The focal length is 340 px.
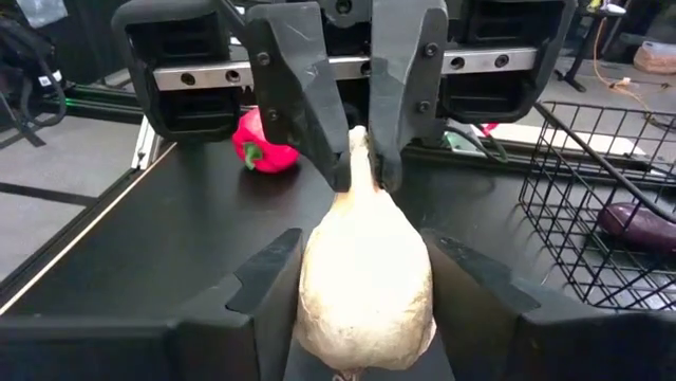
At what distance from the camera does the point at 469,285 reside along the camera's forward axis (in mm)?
75

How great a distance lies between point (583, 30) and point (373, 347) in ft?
15.422

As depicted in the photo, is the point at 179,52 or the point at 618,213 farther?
the point at 618,213

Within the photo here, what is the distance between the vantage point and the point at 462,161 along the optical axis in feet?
1.646

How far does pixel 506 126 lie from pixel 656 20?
5058 millimetres

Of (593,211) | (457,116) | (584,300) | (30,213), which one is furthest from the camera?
(593,211)

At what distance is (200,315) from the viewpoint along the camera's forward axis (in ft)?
0.188

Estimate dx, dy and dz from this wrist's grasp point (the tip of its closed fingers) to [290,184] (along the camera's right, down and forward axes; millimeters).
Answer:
(-65, -23, 321)

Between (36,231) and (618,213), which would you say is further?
(618,213)

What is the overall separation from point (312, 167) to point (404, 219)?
36.6cm

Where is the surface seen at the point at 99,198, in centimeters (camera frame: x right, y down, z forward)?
(-26.1, 1.1, 38.0)

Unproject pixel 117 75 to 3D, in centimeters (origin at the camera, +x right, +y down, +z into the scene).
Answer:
(-185.6, -95.8, 292.2)

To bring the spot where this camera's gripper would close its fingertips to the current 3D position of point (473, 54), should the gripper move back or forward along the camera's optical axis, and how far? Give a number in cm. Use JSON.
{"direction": "forward", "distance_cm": 4.4}

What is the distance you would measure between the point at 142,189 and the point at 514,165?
1.628ft

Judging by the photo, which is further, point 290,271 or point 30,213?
point 30,213

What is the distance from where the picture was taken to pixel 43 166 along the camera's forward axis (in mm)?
421

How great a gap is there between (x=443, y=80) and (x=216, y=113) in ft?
0.379

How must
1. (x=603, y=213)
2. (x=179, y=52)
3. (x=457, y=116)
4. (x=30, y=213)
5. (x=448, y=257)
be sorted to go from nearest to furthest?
(x=448, y=257), (x=179, y=52), (x=457, y=116), (x=30, y=213), (x=603, y=213)

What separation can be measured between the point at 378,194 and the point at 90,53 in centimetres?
337.3

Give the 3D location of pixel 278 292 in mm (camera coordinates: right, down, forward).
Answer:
(-12, 22, 74)

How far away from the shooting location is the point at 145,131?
0.460m

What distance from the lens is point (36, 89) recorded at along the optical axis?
51.8 cm

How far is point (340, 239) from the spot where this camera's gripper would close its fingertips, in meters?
0.016

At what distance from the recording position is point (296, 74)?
0.121 m

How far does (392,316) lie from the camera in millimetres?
85

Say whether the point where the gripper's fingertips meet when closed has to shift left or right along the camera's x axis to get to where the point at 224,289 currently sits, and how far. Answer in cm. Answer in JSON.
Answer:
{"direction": "left", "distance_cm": 3.2}

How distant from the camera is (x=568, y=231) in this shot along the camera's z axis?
38.0cm
